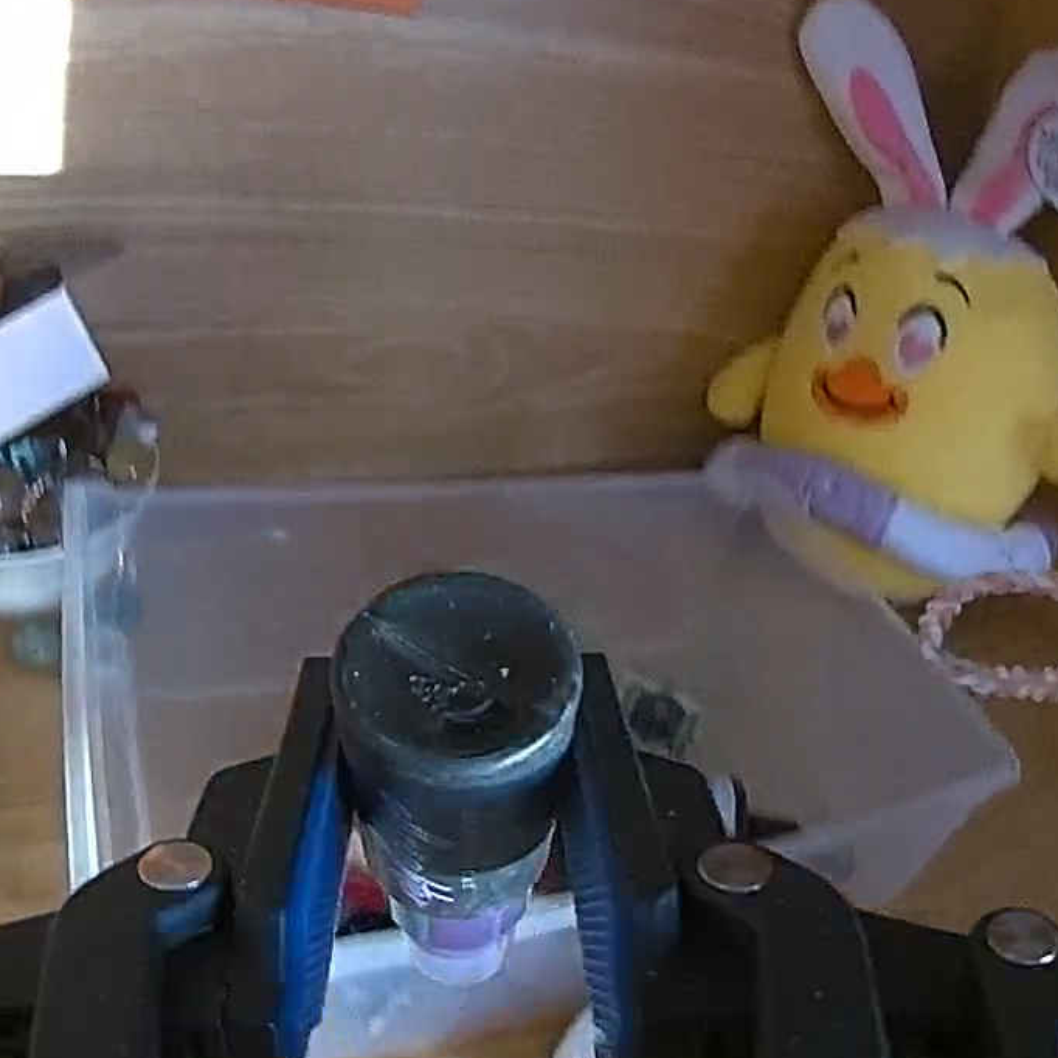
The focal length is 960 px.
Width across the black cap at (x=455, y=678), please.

25mm.

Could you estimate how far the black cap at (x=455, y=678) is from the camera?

98mm.

